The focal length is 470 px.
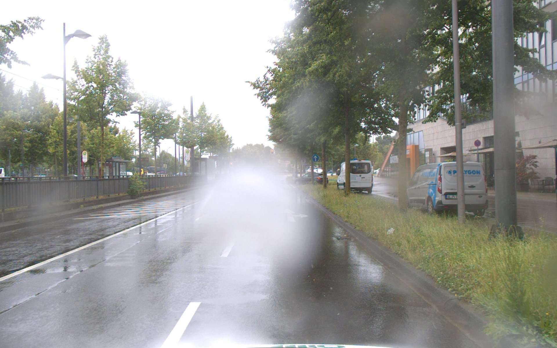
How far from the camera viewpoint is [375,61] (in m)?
13.7

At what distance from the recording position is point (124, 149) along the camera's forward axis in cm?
6051

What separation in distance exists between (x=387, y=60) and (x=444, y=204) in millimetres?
5176

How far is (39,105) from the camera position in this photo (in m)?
61.3

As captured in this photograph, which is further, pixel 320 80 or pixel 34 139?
pixel 34 139

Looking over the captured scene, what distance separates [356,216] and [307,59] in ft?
15.5

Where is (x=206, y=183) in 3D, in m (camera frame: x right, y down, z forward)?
(-8.70, 1.31, 53.19)

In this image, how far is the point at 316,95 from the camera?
19.7 meters

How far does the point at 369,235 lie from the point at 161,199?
64.4 feet

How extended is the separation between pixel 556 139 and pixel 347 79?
48.2ft

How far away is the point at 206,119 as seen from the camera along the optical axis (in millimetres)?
52346

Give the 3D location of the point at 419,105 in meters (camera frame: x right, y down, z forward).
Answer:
(3.81, -1.73, 13.09)

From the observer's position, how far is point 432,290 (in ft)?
20.1

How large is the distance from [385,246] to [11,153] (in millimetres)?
58396

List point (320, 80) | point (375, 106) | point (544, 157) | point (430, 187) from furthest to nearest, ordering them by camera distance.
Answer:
point (544, 157)
point (375, 106)
point (320, 80)
point (430, 187)

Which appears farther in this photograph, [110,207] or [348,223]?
[110,207]

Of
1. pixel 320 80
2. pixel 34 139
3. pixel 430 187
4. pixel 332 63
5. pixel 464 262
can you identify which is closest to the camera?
pixel 464 262

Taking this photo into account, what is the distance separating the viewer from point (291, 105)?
2302cm

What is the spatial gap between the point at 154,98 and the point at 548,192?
25771 millimetres

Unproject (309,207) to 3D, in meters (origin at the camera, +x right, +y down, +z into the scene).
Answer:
(2.14, 2.84, 38.04)

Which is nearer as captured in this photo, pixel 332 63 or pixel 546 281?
pixel 546 281

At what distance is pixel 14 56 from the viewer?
1296 centimetres

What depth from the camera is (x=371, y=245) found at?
32.6 ft
